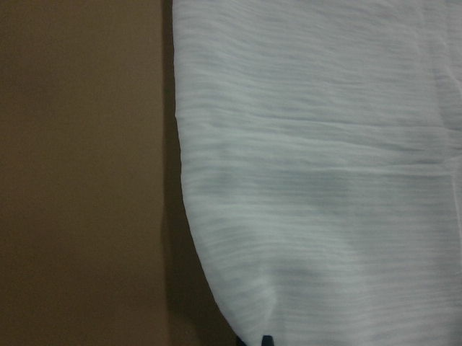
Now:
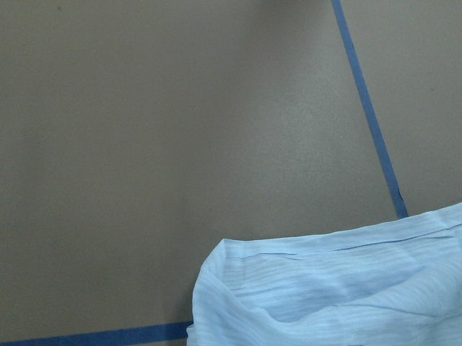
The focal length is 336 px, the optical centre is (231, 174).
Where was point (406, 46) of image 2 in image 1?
out of view
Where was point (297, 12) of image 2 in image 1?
out of view
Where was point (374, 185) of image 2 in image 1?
out of view
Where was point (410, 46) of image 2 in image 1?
out of view
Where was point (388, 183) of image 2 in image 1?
out of view
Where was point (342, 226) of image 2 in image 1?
out of view
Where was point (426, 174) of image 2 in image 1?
out of view
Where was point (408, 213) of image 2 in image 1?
out of view
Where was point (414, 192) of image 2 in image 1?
out of view
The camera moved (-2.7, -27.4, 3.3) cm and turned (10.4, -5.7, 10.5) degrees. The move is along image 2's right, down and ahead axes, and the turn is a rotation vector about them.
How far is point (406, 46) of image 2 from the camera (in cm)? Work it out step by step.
Match in image 1: out of view, so can't triangulate
Depth by eye ≈ 34.6 cm
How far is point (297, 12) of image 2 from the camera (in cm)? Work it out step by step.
Match in image 1: out of view, so can't triangulate
Depth by eye ≈ 34.6 cm
